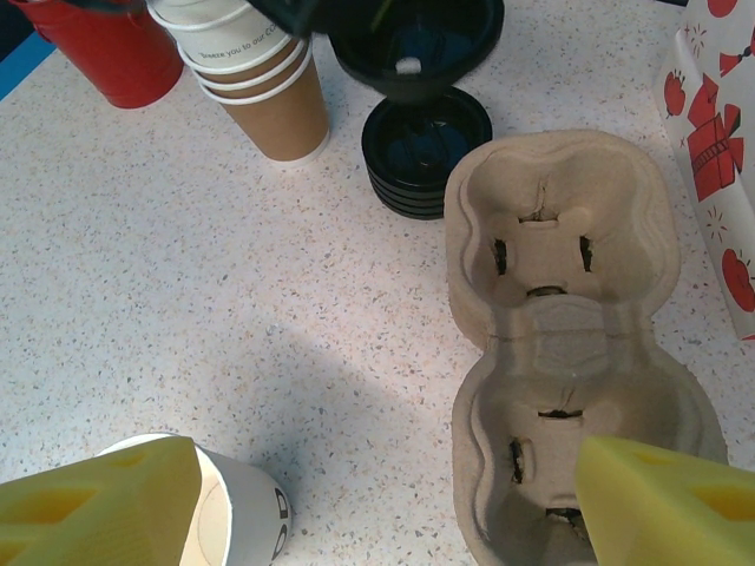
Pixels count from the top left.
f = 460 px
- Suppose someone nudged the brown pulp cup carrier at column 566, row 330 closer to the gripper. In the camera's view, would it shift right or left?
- Left
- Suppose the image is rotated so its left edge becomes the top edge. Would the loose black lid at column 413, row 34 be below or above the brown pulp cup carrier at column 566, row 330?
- Above
